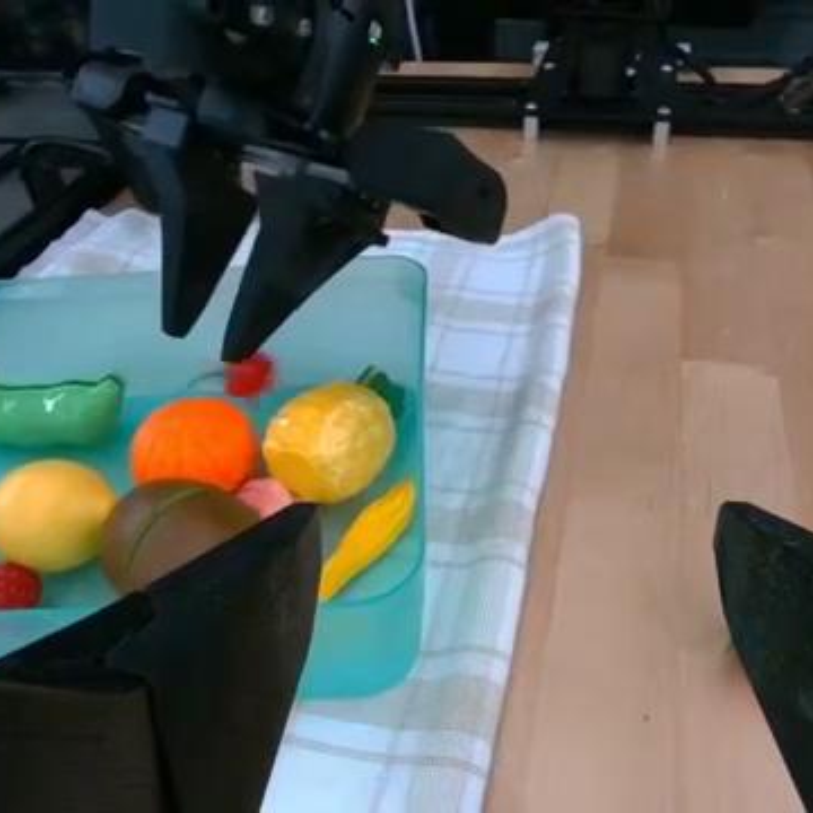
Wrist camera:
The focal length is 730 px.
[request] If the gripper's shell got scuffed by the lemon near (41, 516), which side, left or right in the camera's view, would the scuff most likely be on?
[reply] left
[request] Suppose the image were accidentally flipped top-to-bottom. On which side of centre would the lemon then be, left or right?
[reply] left
